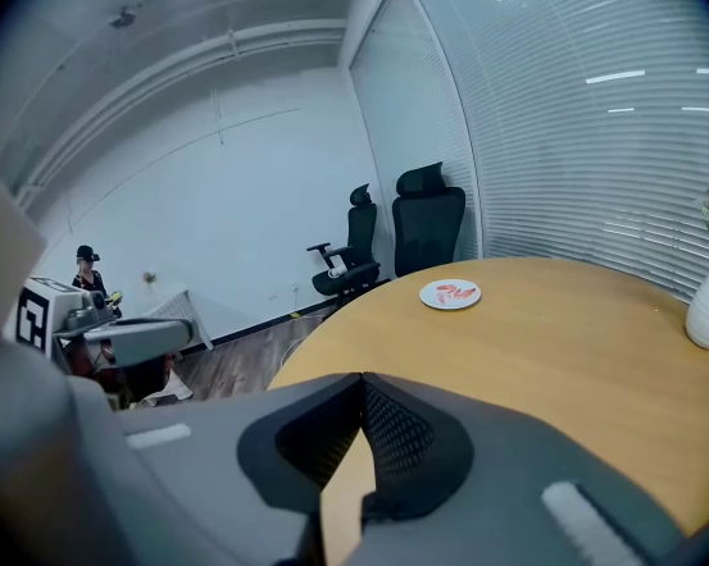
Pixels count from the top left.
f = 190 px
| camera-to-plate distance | 0.46 m. |
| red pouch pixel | No red pouch in this image. |
